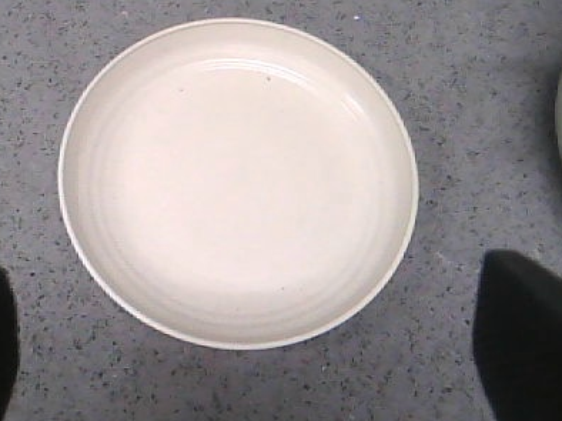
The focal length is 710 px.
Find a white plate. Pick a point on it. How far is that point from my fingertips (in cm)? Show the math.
Where the fingertips would meet: pixel (245, 306), depth ≈ 12.0 cm
White plate: pixel (237, 164), depth ≈ 40.6 cm
Ahead = object depth - fingertip depth = 40.6 - 12.0 = 28.6 cm
Right of the fingertips ≈ -0.4 cm
Down from the fingertips ≈ -0.9 cm
Straight-line distance = √(ahead² + right² + down²) = √(28.6² + (-0.4)² + (-0.9)²) = 28.6 cm
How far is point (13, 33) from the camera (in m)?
0.45
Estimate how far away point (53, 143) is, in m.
0.41
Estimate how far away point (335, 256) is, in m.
0.38
